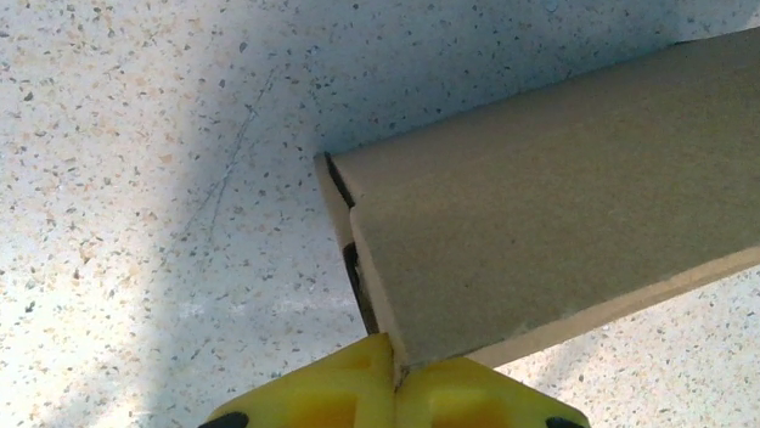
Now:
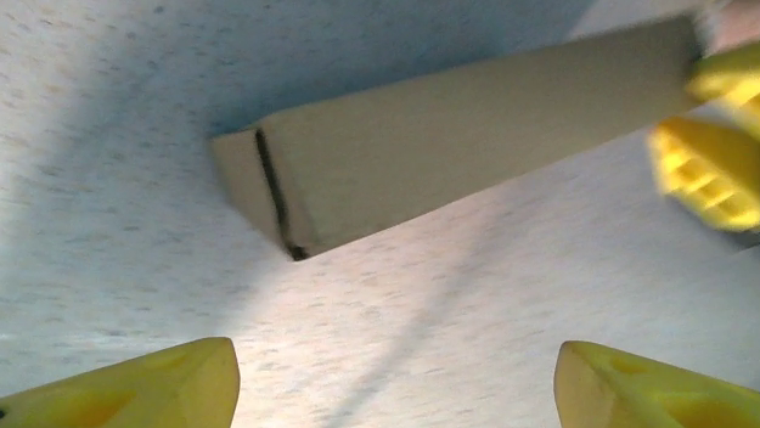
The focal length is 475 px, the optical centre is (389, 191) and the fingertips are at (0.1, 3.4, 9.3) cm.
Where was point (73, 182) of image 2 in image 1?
[202, 244]
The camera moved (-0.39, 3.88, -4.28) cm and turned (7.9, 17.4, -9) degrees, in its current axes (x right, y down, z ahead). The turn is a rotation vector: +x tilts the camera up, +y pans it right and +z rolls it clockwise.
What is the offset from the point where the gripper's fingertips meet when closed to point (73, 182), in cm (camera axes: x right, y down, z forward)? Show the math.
Same point in image 1: (202, 244)
Lens distortion: small
With the camera's turn undone = (202, 244) rotated by (-7.9, -17.4, 9) degrees = (-15, 279)
Disparity in y = 279 - 182 = 97 px
Pixels from centre = 279 - 191 = 88 px
Depth = (focal length * move down - pixels from centre * move ahead) / disparity = (475 * 3.88 - 88 * (-4.28)) / 97 = (1843 - (-376.64)) / 97 = 2219.64 / 97 = 22.9 cm
Right of the camera ≈ -15.4 cm
Down from the camera ≈ -0.4 cm
From the fingertips = (right, down, depth) - fingertips = (-15.4, -0.4, 22.9) - (0.1, 3.4, 9.3) = (-15.5, -3.8, 13.6) cm
Would the fingertips close on that exact spot? no
